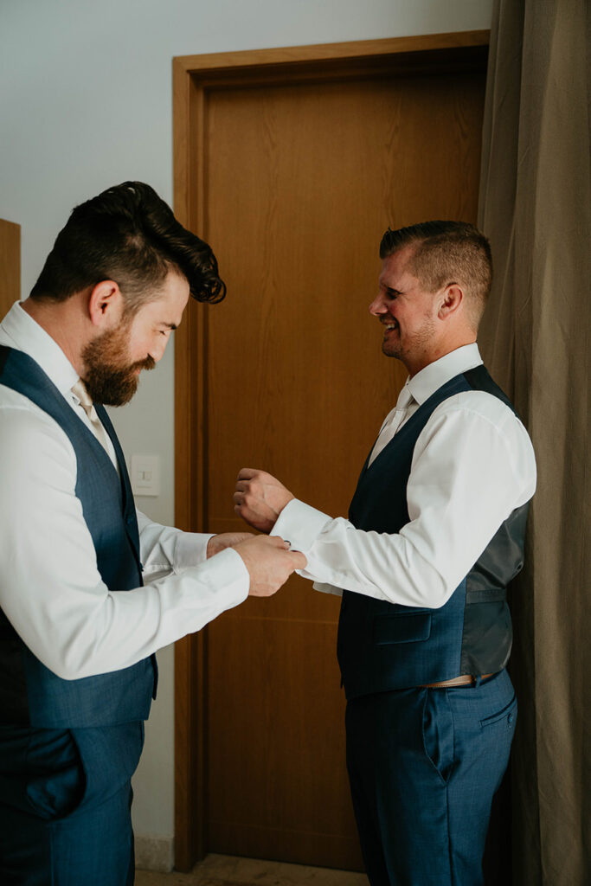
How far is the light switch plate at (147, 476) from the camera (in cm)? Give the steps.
Opposite edges: (145, 455), (145, 496)
True span ≈ 13.8 cm
Apparent span = 496 − 455 = 41 px
Focal length ≈ 690 px
Distance from the camera = focal length × true span / apparent span = 690 × 13.8 / 41 = 232.2 cm
